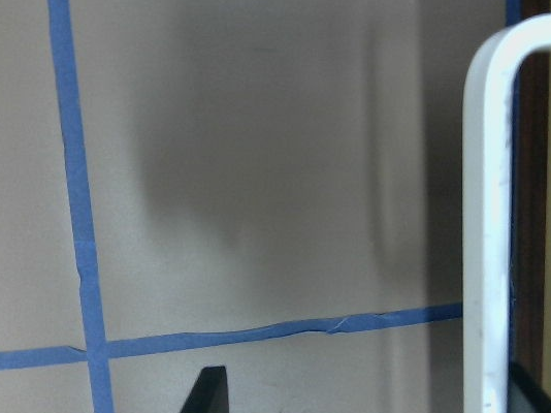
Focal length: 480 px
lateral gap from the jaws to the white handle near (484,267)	29 millimetres to the right
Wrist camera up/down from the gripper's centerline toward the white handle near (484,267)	Up
